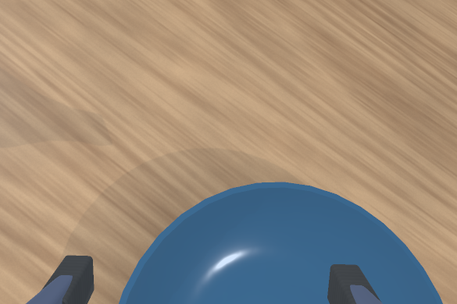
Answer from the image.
Question: Vertically, in the gripper's view, how far is the spot at pixel (395, 284) from the jaws' center line? Tell me briefly.
Answer: You need 1.9 inches down.

Question: How far apart are the fingertips and the spot at pixel (134, 190)? Tell me briefly.
Answer: 4.3 inches.

Question: What side-to-side motion aligns the claw with the spot at pixel (276, 226)? Tell me briefly.
Answer: For the spot at pixel (276, 226): 1.4 inches right.

Question: How far does the TCP still need to travel forward to reach the level of the spot at pixel (276, 226)? Tell me briefly.
Answer: Still 3.5 inches.

Question: Find the left/right offset of the spot at pixel (395, 284) relative to the tips of the gripper. Tell me briefly.
Answer: Approximately 3.8 inches right.

